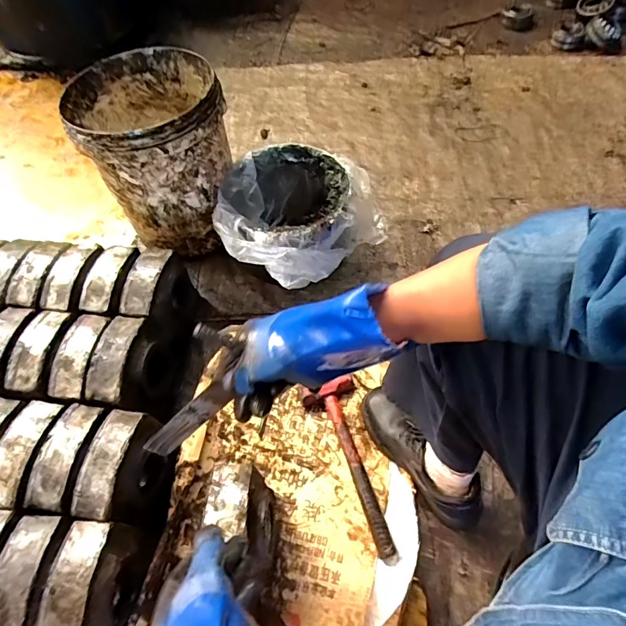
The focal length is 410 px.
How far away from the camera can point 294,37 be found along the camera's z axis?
138.2 centimetres

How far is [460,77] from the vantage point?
3.805 feet

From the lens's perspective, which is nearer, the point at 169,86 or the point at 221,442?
the point at 221,442

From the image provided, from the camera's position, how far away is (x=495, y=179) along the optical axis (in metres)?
1.023

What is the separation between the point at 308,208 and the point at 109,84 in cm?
49.1

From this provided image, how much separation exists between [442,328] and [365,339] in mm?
77

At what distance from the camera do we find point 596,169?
3.301 ft

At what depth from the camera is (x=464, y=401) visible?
1.479 feet

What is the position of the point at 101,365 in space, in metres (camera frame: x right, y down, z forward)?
(-0.349, 0.087, 0.681)

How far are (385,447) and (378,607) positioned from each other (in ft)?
0.778

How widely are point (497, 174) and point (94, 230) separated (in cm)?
105.1

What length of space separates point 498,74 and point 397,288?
1.095m

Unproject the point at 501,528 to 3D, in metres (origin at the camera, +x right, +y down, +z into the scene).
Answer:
(0.312, 0.357, 0.684)

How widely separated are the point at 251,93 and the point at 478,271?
3.838ft

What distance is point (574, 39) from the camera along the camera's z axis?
110.8 centimetres

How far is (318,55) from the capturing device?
1.331 metres

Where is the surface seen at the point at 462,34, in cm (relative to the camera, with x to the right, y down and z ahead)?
(44.1, -82.3, 122.1)

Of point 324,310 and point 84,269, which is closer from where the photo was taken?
point 324,310

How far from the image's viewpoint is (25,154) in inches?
47.88

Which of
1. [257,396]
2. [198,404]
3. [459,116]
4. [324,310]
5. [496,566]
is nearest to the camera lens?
[324,310]

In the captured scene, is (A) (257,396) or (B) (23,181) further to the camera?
(B) (23,181)

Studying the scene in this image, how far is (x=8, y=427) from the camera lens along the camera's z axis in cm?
63.9

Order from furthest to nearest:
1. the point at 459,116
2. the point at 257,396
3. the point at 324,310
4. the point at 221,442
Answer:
the point at 459,116 > the point at 221,442 > the point at 257,396 > the point at 324,310
